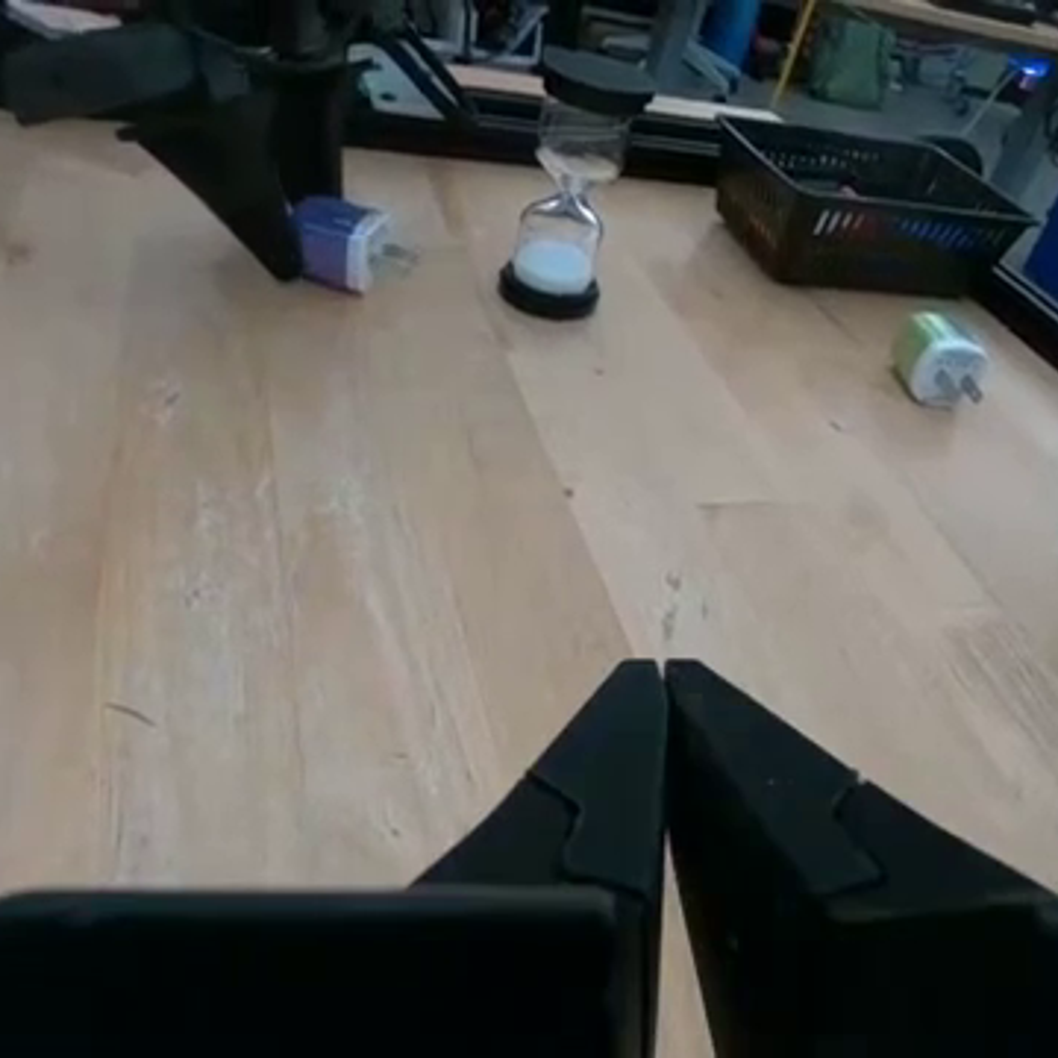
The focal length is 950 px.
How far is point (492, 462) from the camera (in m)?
0.33
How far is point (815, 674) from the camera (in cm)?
28.1
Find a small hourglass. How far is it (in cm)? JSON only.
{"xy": [598, 89], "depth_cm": 36.3}
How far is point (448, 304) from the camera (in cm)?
40.6
